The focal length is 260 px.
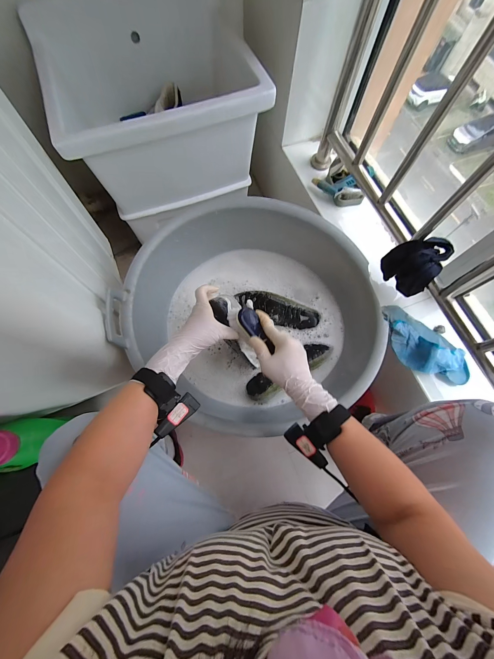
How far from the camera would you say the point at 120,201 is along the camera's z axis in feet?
2.419

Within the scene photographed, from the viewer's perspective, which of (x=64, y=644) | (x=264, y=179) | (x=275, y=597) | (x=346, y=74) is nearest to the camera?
(x=64, y=644)

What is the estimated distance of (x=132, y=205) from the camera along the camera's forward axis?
77.0 centimetres

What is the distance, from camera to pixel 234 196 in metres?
0.866

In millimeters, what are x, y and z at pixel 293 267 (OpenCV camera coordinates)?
(129, -171, 720)

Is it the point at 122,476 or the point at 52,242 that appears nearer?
the point at 122,476

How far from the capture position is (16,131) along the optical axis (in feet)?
1.424

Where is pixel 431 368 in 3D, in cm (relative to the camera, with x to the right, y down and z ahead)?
(40.3, 8.4, 56.7)

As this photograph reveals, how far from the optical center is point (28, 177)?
1.342ft

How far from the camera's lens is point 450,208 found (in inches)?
18.43

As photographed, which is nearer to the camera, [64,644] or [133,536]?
[64,644]

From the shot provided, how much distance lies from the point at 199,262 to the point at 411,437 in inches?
23.41

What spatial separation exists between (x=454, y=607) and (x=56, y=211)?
0.711 m

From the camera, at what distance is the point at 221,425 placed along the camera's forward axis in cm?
48.1

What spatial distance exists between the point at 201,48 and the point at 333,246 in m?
0.696

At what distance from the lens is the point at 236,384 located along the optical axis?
0.624 meters

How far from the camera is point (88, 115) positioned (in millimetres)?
733

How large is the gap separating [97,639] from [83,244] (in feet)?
1.941

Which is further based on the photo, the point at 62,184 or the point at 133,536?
the point at 62,184

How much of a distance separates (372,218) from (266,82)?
0.424 m

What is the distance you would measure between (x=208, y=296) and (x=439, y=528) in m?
0.435

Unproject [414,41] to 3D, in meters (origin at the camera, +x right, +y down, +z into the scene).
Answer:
(0.277, -0.477, 0.429)

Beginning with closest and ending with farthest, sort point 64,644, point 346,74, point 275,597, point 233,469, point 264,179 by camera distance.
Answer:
point 64,644 → point 275,597 → point 346,74 → point 233,469 → point 264,179
